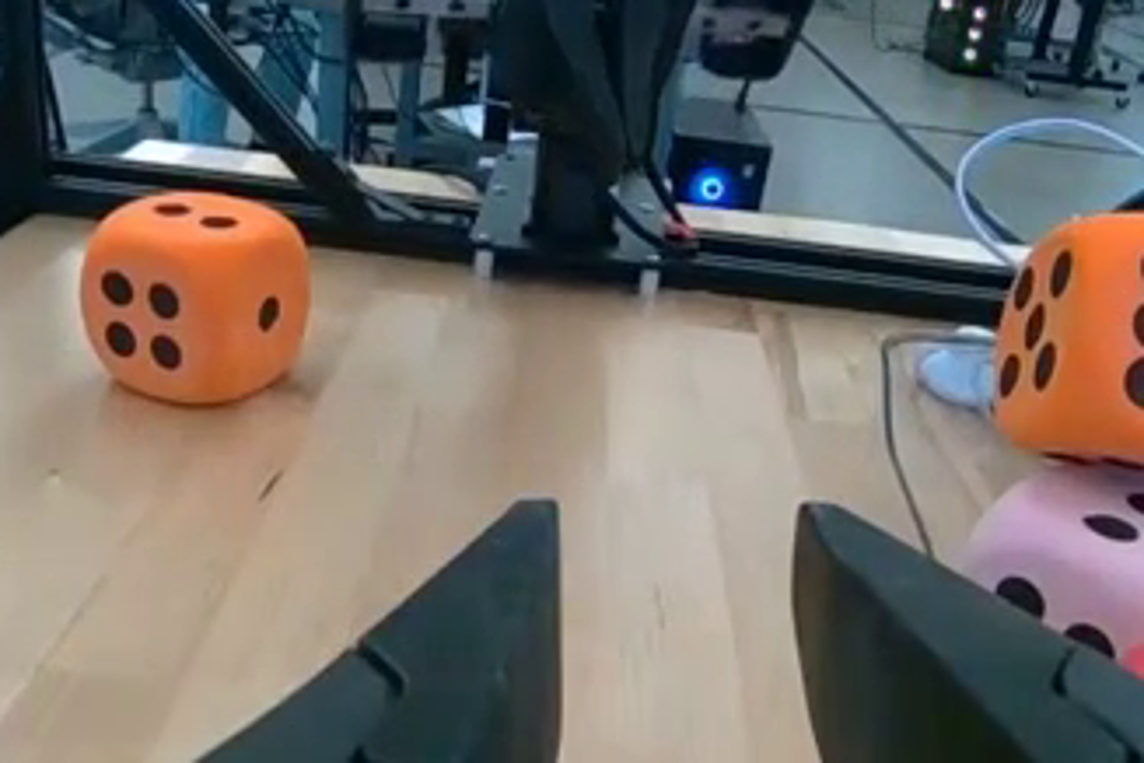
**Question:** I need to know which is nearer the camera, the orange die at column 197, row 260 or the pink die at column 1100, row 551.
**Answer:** the pink die

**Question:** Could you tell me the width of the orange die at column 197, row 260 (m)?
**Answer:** about 0.100 m

